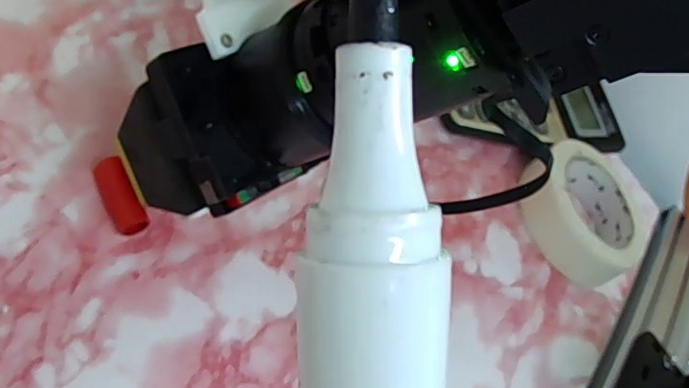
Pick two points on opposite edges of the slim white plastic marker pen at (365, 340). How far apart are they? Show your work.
Actual span ≈ 1.4 cm
Edge pixels: (299, 340), (448, 340)
Span in the image = 448 - 299 = 149 px
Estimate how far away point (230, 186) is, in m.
0.238
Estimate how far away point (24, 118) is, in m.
0.293
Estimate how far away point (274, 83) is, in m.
0.225
